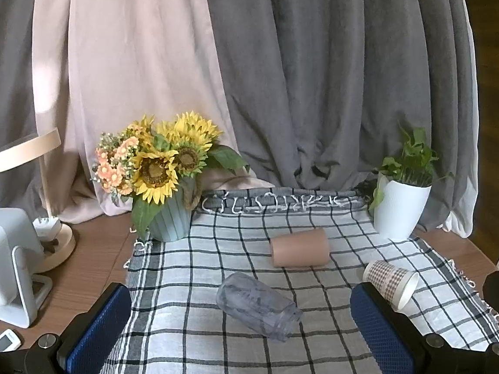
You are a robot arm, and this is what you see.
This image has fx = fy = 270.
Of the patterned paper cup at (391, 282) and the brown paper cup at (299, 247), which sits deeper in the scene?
brown paper cup

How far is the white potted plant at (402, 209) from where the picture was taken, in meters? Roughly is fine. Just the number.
0.54

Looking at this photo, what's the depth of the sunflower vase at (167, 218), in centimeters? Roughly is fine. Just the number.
56

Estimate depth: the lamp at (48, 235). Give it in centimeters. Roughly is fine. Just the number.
52

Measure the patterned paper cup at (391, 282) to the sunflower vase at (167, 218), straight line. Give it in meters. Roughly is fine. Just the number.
0.46

